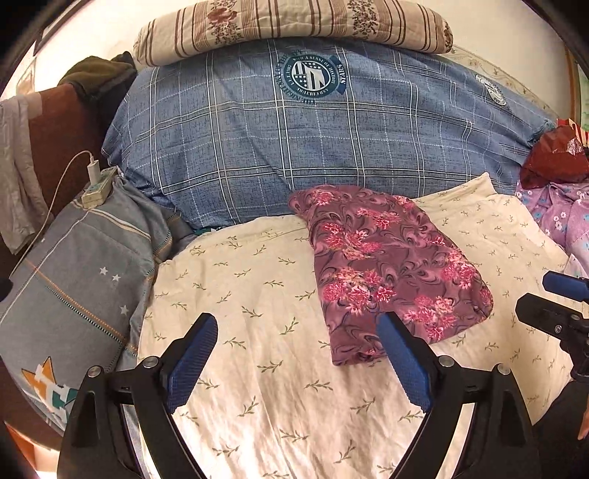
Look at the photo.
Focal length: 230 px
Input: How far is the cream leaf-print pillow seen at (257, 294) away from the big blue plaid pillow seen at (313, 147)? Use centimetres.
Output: 38.9
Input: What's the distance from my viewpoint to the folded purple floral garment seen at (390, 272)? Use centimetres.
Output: 30.9
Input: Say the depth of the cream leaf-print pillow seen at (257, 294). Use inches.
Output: 14.4
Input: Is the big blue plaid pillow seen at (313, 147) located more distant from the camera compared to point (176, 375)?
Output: Yes.
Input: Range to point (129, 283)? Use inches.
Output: 13.8
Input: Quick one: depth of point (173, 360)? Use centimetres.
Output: 7.4
